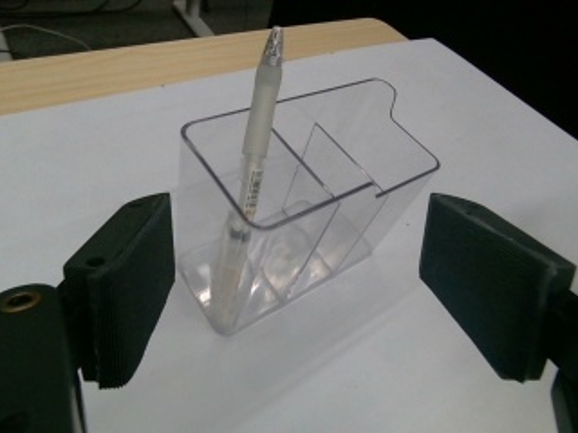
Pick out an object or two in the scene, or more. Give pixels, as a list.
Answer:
- organizer (394,177)
- white pen (255,170)

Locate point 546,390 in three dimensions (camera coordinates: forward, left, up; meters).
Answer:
(0.246, -0.158, -0.107)

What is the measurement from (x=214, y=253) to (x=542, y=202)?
32.3 cm

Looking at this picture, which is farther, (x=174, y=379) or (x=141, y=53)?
(x=141, y=53)

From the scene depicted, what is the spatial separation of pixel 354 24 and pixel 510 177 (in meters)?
0.318

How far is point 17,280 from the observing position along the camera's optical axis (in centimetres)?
20.6

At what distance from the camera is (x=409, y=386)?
0.737 ft

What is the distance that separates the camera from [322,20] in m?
1.304

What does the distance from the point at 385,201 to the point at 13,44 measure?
1543 millimetres

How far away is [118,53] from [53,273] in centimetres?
26.9

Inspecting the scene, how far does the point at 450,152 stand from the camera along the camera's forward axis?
382 millimetres

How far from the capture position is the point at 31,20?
1363 millimetres

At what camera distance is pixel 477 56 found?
2.714ft

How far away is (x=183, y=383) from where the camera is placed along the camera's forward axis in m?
0.195

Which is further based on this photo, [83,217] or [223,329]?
[83,217]

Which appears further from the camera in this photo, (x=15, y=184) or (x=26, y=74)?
(x=26, y=74)

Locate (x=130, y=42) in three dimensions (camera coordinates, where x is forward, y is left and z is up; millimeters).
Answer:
(1426, 588, 647)

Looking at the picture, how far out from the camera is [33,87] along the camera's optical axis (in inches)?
13.04
